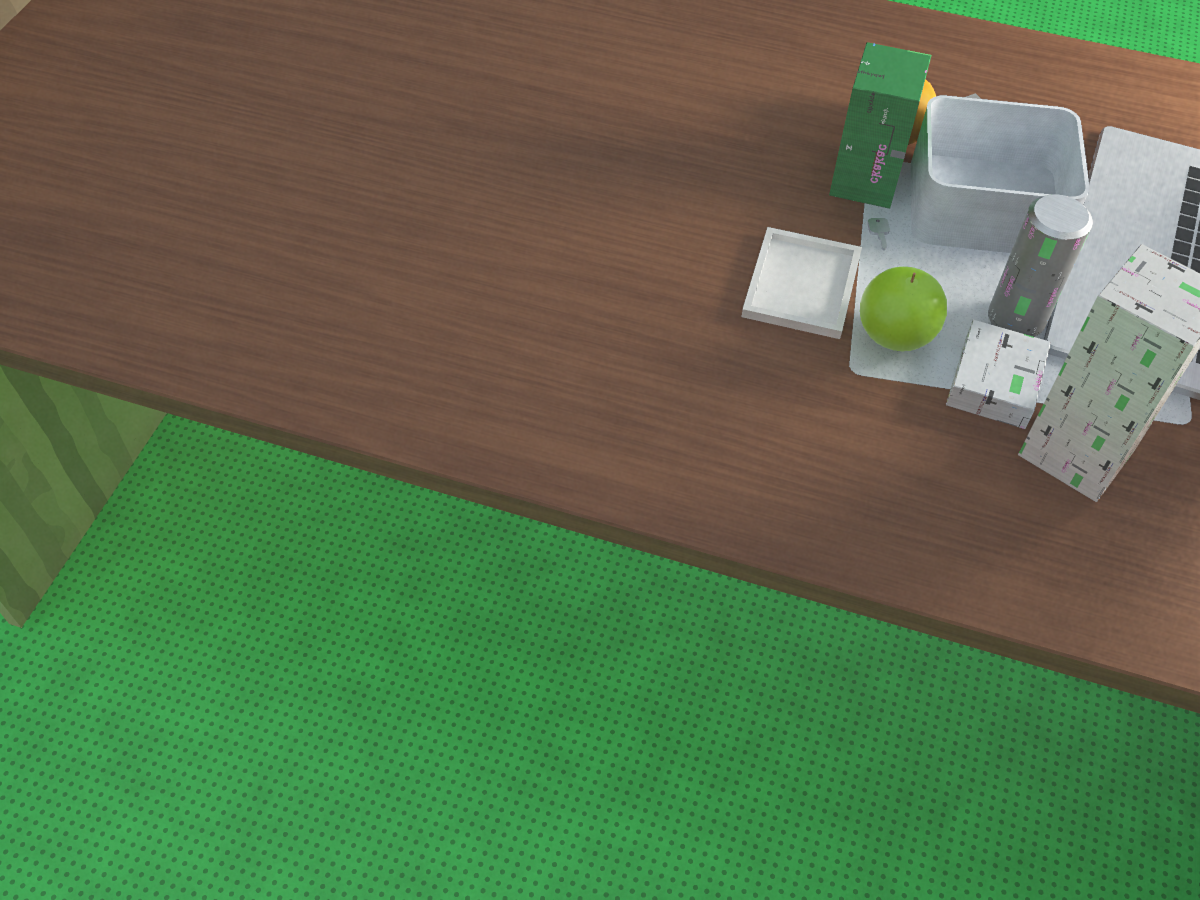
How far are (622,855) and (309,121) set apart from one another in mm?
946

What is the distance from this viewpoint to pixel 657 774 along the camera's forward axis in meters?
1.596

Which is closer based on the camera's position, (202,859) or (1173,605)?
(1173,605)

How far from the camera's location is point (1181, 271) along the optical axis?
0.899m

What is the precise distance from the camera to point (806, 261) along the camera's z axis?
117.2cm

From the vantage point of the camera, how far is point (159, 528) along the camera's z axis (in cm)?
180.3

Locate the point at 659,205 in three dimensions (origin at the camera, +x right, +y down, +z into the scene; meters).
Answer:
(0.059, -0.242, 1.219)

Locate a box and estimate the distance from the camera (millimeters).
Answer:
(999,374), 1062 millimeters

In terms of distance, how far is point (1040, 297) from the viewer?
1.072 m

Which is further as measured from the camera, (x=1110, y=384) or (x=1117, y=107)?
(x=1117, y=107)

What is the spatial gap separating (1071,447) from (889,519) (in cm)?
15.7

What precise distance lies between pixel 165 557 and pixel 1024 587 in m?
1.255

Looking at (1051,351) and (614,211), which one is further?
(614,211)

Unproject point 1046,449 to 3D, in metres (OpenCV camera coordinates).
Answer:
(0.370, 0.000, 1.019)

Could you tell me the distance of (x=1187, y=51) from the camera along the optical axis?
2486 millimetres

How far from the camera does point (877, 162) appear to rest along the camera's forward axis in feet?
3.867

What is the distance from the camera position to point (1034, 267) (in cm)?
104.8

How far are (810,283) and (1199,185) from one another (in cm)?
42.0
